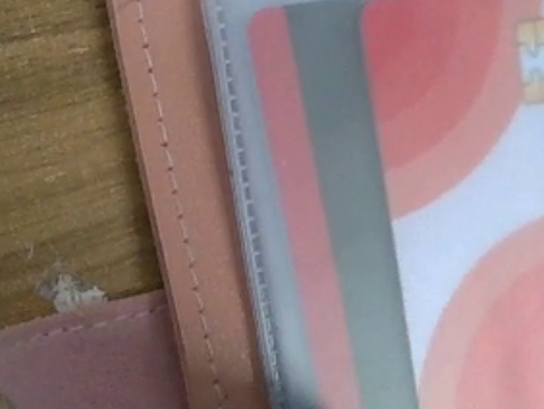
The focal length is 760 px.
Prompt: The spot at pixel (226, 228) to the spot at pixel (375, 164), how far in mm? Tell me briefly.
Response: Roughly 21mm in a straight line.

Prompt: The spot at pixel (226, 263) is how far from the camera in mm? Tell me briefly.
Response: Depth: 94mm.

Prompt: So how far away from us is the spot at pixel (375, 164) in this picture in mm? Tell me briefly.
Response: 97mm or so.

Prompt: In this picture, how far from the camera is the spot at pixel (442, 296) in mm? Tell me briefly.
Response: About 102mm from the camera.

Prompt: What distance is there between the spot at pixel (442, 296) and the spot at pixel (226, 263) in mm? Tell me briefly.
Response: They're about 30mm apart.

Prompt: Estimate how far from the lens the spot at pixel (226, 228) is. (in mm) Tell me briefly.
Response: Close to 94mm.

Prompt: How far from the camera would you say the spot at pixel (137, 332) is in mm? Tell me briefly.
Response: 94mm.

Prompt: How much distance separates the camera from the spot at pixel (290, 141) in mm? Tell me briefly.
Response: Roughly 93mm.

